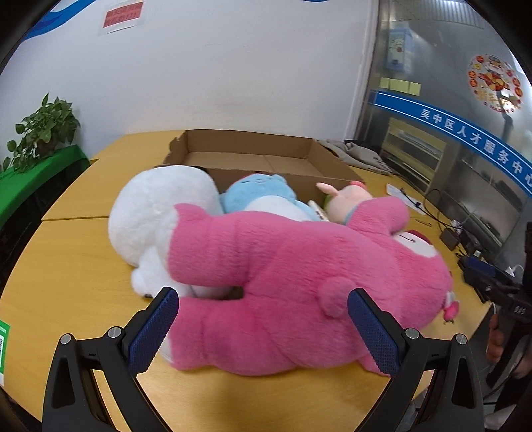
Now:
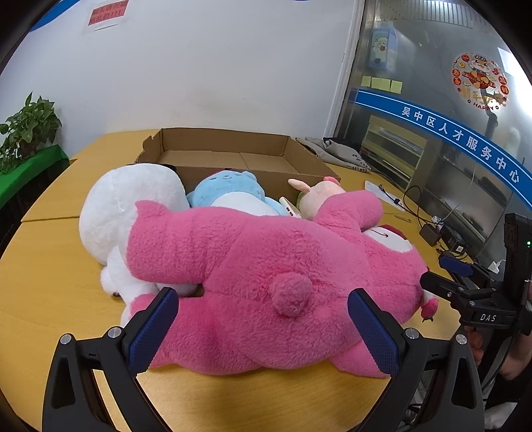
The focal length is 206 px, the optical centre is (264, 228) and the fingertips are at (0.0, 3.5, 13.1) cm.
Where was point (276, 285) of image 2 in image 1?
[325, 289]
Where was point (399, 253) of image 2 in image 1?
[426, 258]
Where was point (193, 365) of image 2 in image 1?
[231, 366]
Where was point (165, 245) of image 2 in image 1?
[209, 249]
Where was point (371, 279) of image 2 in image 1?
[401, 283]
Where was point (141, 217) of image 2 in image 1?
[182, 221]
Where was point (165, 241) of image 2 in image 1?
[208, 245]
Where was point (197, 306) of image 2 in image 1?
[238, 309]
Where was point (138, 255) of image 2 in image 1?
[181, 258]
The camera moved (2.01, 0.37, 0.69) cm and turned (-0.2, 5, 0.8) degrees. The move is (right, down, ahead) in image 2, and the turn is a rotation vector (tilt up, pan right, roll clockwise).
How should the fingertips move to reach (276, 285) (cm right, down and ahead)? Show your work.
Match in image 1: (325, 289)
Lens distortion: too large to triangulate
Estimated depth ≈ 12.2 cm
Right of the camera ≈ 0.8 cm
Down from the camera ≈ 3.5 cm
From the fingertips = (right, down, depth) - fingertips = (0.8, 3.5, 12.2) - (0.0, 3.5, 13.1) = (0.8, 0.0, -0.9) cm
Between the fingers? yes
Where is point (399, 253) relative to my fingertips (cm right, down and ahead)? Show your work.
Match in image 1: (426, 258)
Lens distortion: too large to triangulate
Estimated depth ≈ 19.1 cm
Right of the camera ≈ 15.0 cm
Down from the camera ≈ 2.8 cm
From the fingertips = (right, down, depth) - fingertips = (15.0, 2.8, 19.1) - (0.0, 3.5, 13.1) = (15.0, -0.7, 6.0) cm
Between the fingers? no
